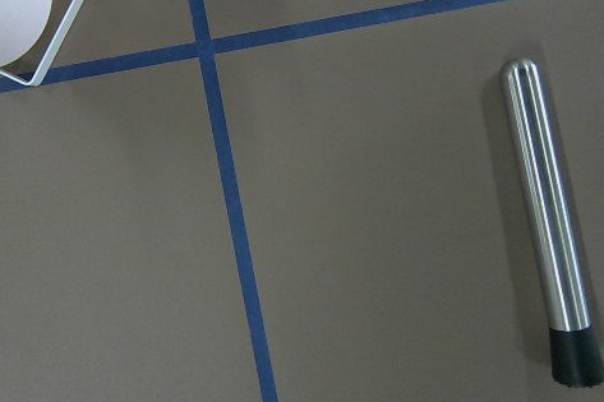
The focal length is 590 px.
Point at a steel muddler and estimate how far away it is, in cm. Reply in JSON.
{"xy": [547, 211], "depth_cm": 38.3}
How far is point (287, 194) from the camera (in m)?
0.39
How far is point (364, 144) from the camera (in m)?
0.39
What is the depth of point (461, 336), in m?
0.39
